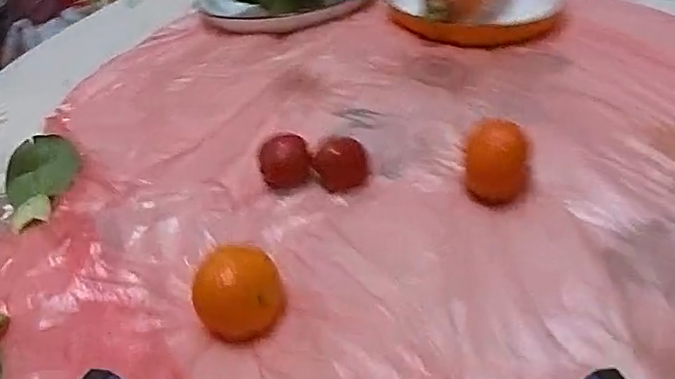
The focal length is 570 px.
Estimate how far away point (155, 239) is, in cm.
31.1
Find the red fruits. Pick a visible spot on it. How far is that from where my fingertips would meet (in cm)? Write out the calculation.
Where the fingertips would meet: at (358, 367), depth ~ 12.9 cm
Red fruits: at (343, 165), depth ~ 32.8 cm
Forward = object depth - fingertip depth = 32.8 - 12.9 = 19.9 cm
Right of the fingertips ~ -0.7 cm
Down from the fingertips ~ -6.4 cm
Distance = sqrt(forward**2 + right**2 + down**2) = sqrt(19.9**2 + (-0.7)**2 + (-6.4)**2) = 20.9 cm
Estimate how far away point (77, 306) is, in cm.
27.3
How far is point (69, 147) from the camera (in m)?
0.38
